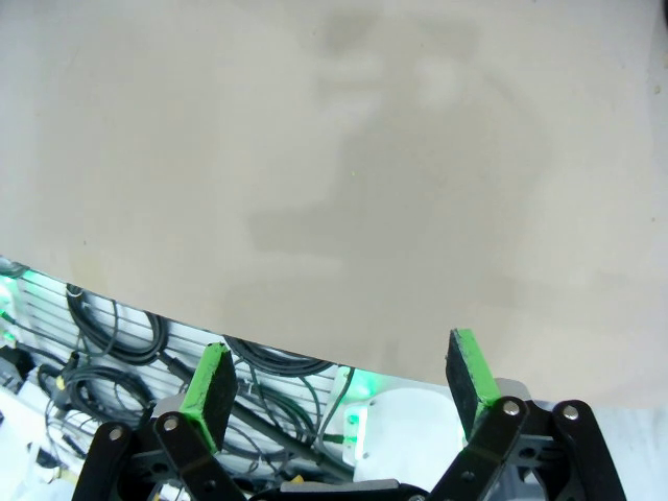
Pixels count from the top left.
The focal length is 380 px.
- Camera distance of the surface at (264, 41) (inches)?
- 7.1 inches or so.
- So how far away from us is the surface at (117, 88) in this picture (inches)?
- Depth: 7.9 inches.
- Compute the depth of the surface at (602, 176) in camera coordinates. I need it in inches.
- I'd estimate 7.4 inches.
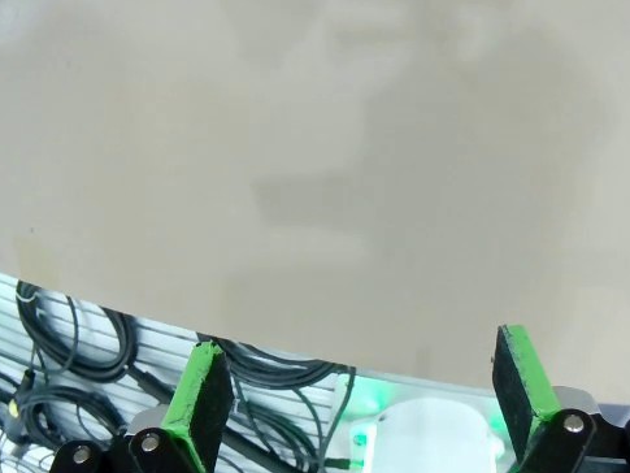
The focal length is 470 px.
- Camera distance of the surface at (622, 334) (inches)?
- 10.1 inches or so.
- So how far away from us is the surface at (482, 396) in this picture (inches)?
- Depth: 18.6 inches.
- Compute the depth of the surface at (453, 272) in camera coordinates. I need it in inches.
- I'd estimate 10.2 inches.
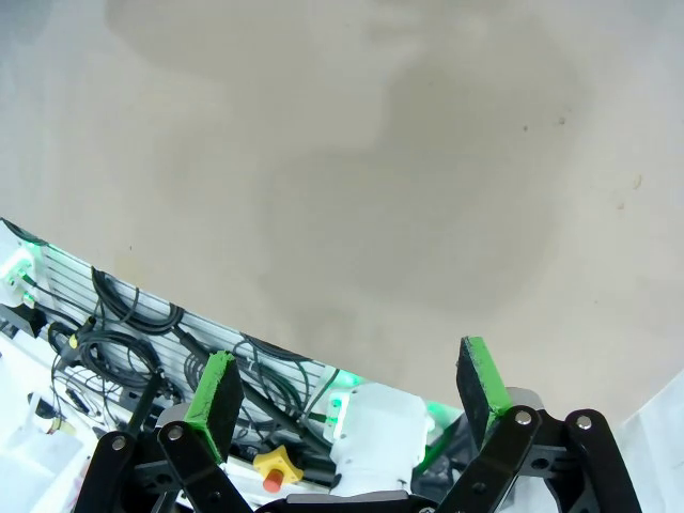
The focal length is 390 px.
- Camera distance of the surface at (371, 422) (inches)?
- 21.5 inches or so.
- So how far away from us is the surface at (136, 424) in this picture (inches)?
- Depth: 22.4 inches.
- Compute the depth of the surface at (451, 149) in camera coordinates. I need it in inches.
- I'd estimate 9.4 inches.
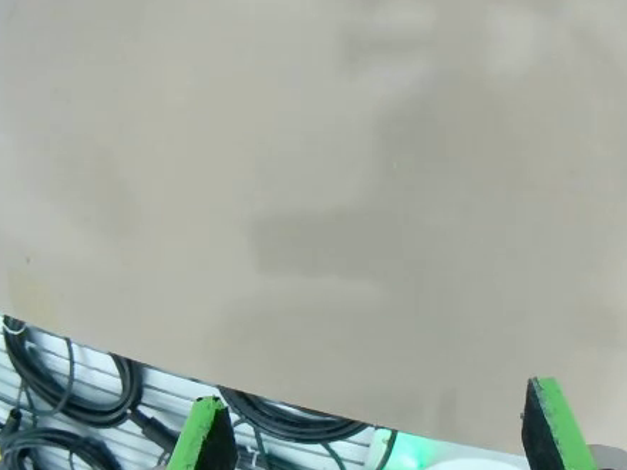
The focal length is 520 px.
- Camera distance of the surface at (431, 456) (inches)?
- 18.0 inches or so.
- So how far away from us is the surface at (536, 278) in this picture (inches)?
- Depth: 8.6 inches.
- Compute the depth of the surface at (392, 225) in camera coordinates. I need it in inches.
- I'd estimate 8.8 inches.
